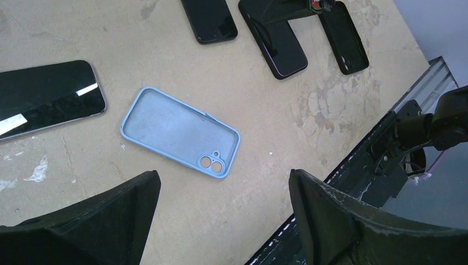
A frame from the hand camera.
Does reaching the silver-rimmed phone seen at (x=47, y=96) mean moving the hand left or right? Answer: left
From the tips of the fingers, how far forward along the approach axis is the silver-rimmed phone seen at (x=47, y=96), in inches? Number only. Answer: 5.0
